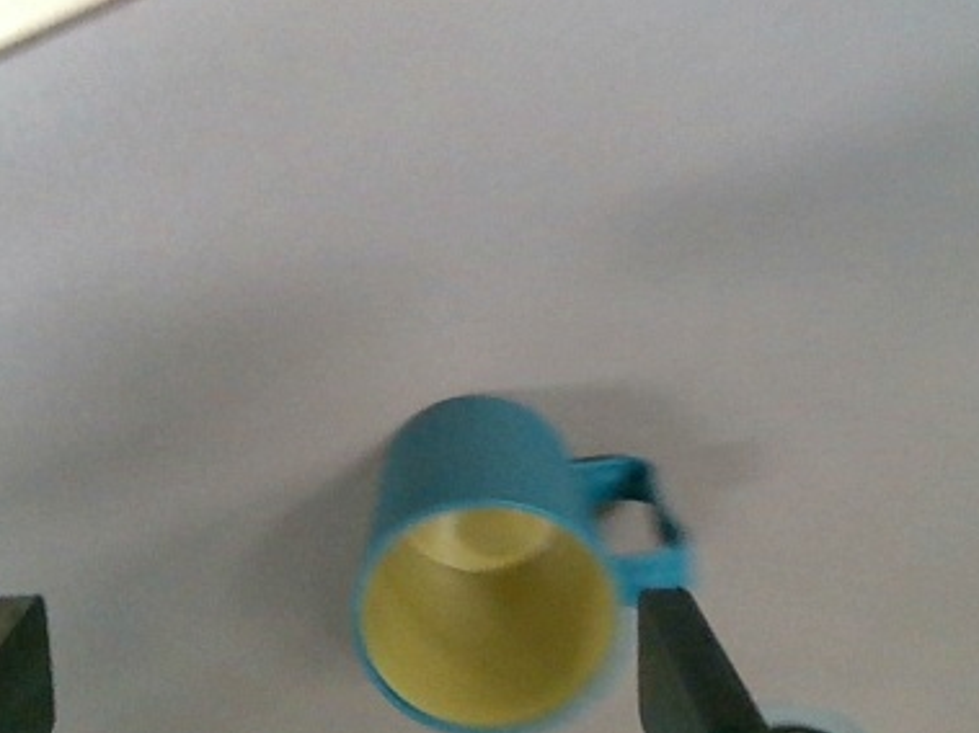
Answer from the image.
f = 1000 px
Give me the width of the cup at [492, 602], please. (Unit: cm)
approx. 8.4 cm
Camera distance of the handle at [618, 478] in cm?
approx. 37.1 cm
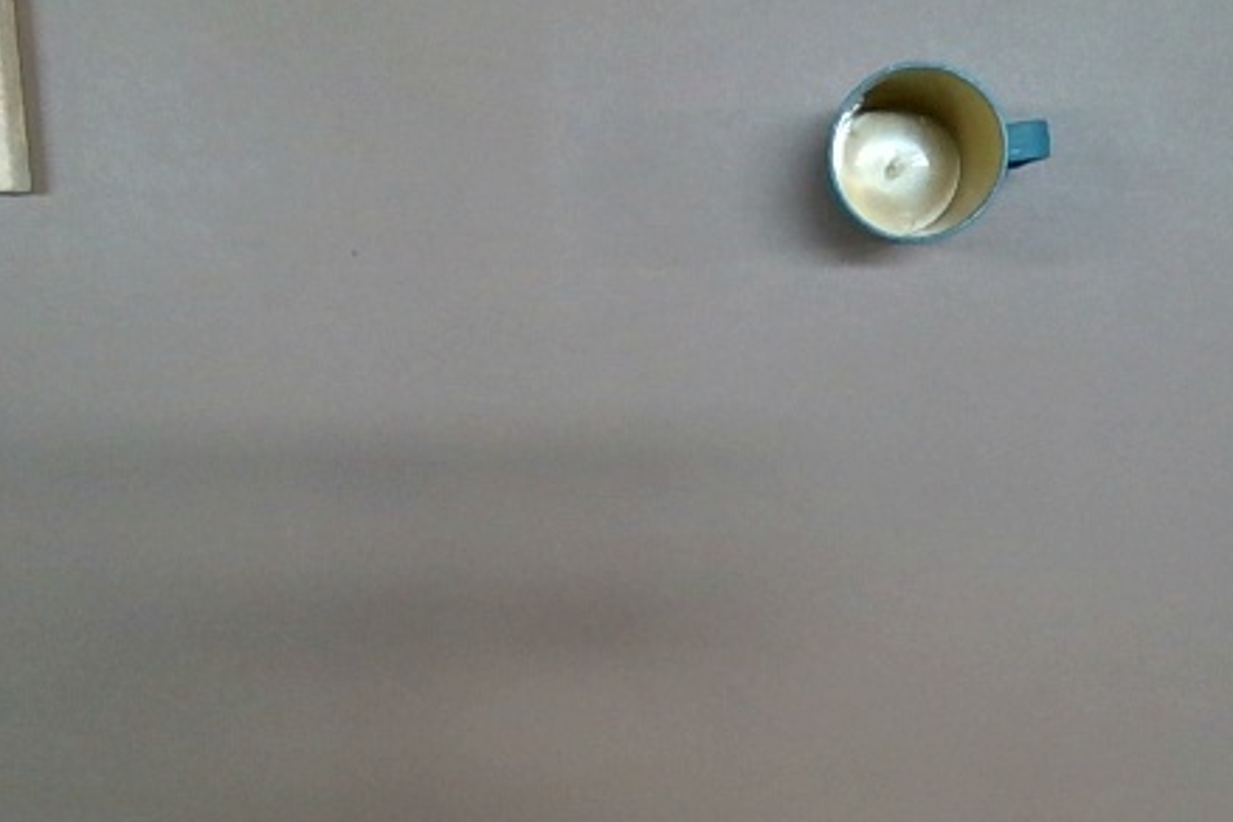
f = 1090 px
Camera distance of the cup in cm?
approx. 59.0 cm
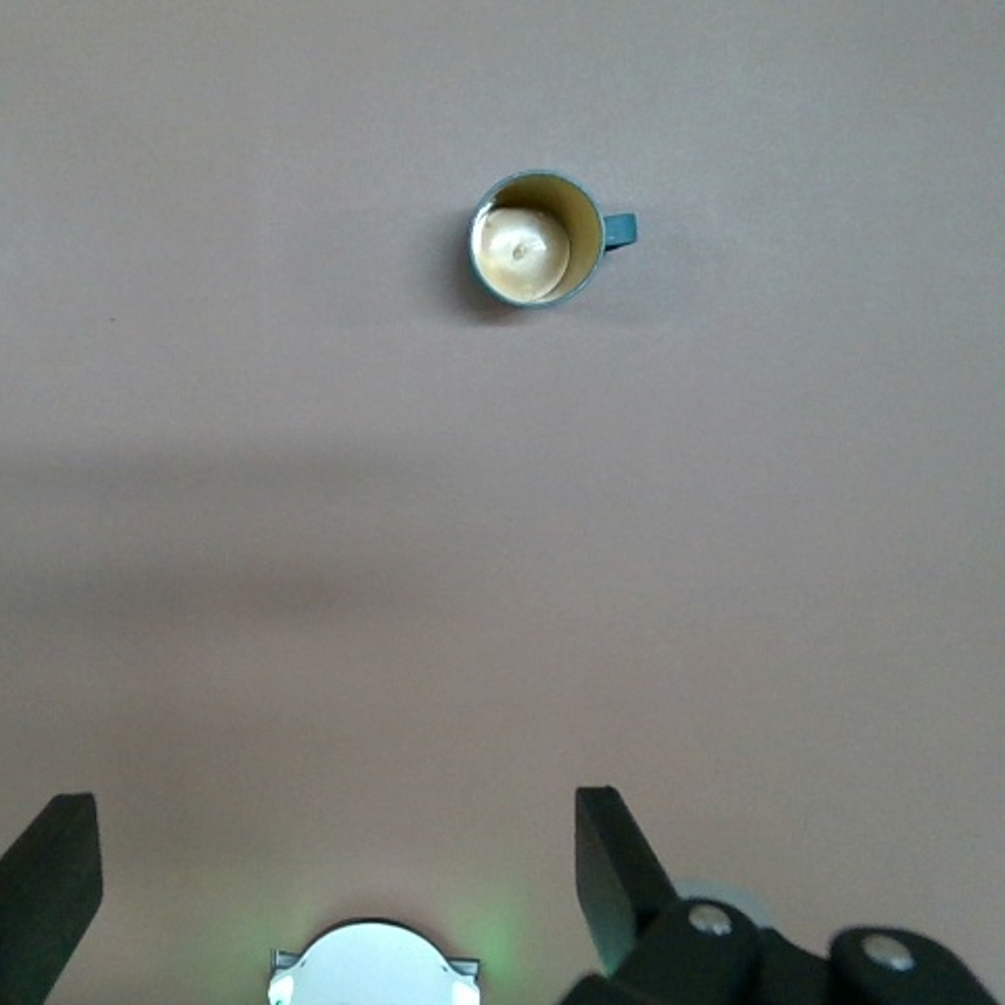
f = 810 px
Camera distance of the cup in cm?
approx. 57.9 cm
